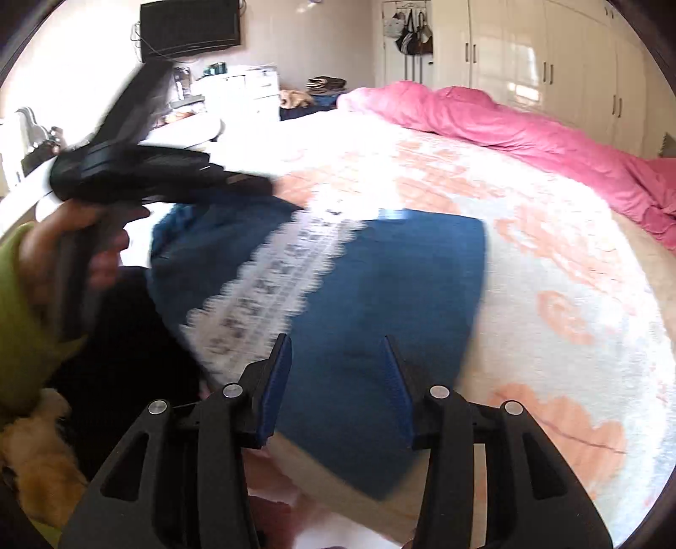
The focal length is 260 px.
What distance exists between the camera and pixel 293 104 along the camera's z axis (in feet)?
5.148

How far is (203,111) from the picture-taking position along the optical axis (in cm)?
118.9

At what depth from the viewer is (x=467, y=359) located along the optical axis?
0.163 meters

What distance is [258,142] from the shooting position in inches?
26.41

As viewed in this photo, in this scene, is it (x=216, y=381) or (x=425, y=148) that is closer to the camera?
(x=216, y=381)

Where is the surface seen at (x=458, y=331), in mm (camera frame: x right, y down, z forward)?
(91, 40, 174)

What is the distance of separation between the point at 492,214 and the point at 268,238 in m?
0.312

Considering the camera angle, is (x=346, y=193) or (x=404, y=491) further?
(x=346, y=193)

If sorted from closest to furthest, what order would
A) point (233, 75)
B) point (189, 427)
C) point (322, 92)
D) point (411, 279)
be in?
1. point (189, 427)
2. point (411, 279)
3. point (233, 75)
4. point (322, 92)

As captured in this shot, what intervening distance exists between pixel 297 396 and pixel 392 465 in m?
0.074

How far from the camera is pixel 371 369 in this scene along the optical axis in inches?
6.42

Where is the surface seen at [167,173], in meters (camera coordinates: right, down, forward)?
(-0.095, -0.059, 0.116)

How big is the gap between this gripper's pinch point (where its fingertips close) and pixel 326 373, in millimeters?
45

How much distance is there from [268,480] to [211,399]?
0.096 m

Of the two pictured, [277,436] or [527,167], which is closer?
[277,436]

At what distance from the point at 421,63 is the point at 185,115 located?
9.355 feet

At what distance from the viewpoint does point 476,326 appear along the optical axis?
183mm

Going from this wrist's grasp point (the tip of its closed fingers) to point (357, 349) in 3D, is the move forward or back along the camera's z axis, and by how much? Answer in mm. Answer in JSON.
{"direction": "forward", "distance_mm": 45}

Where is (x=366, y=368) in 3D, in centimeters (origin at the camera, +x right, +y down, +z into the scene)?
(2.1, 6.0, 16.4)

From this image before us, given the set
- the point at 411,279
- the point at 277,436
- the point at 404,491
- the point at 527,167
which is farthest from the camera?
the point at 527,167

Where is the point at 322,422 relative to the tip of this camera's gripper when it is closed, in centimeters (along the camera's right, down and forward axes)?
(-0.9, 5.1, 1.1)

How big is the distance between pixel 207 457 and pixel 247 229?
9.96 inches

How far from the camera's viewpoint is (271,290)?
215 mm

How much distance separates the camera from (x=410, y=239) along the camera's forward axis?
255mm

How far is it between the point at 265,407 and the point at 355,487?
0.092m

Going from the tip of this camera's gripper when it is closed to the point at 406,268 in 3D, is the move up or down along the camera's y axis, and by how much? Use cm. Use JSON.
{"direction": "up", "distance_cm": 4.5}

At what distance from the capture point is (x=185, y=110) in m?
1.095
